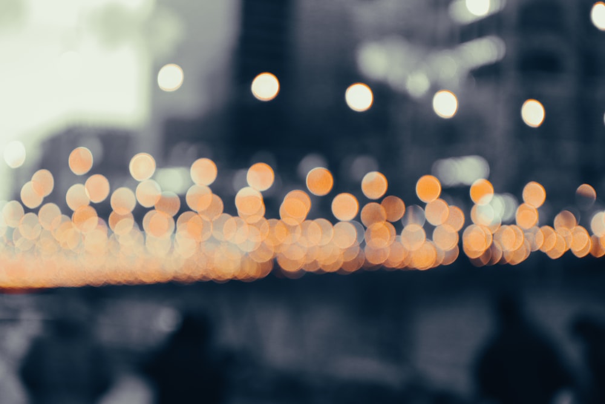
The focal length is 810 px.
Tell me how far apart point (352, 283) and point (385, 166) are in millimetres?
18454

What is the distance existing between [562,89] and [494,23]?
903 cm

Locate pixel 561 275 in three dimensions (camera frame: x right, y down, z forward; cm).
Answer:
(1287, 367, 4016)

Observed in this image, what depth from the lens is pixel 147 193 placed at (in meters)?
69.8

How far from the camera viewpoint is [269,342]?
77.0 feet

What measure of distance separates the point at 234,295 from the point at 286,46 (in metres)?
47.7

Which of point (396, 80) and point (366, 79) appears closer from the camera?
point (366, 79)

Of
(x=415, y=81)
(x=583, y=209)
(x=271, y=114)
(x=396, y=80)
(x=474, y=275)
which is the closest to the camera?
(x=415, y=81)

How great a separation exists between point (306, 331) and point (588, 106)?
62.0 metres

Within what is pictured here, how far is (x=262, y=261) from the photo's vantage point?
60469mm

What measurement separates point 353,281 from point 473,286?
677 centimetres

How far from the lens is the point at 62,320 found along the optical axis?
8500 mm

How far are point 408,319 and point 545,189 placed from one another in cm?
4946

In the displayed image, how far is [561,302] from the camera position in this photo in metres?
34.2

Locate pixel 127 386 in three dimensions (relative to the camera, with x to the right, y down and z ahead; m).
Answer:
(-2.98, 3.14, 13.72)

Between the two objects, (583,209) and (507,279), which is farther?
(583,209)

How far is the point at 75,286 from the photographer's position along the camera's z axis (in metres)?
25.2

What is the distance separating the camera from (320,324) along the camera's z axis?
27.2 m

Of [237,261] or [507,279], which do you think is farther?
[237,261]

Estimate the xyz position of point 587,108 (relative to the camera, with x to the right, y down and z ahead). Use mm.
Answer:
(27865, -9101, 78812)

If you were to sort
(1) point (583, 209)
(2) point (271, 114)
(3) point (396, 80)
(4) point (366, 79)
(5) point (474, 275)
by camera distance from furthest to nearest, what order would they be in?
(1) point (583, 209), (2) point (271, 114), (5) point (474, 275), (3) point (396, 80), (4) point (366, 79)

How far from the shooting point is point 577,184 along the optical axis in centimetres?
7469

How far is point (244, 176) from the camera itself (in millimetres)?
62812
